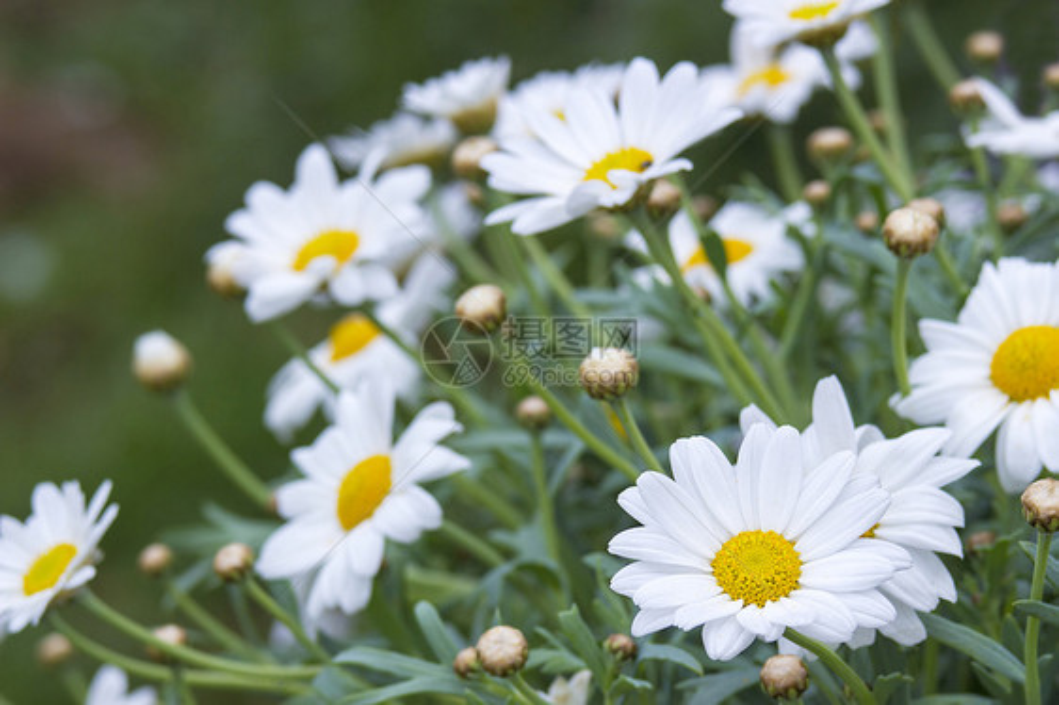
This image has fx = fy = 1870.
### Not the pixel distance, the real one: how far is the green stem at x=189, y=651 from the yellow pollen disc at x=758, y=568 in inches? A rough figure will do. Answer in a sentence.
As the crow flies, the green stem at x=189, y=651 to the yellow pollen disc at x=758, y=568 is 5 in.

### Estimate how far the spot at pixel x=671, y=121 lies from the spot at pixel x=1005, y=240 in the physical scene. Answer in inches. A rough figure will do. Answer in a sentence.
Going straight from the spot at pixel x=1005, y=240 to the spot at pixel x=671, y=121 covers 3 in.

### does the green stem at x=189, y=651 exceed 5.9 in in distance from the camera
Yes

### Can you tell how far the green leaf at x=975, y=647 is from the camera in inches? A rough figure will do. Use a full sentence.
The camera's distance to the green leaf at x=975, y=647 comes out to 11 in.

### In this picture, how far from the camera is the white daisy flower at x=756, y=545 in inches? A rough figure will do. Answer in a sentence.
Measured from the camera, the white daisy flower at x=756, y=545 is 11 in away.

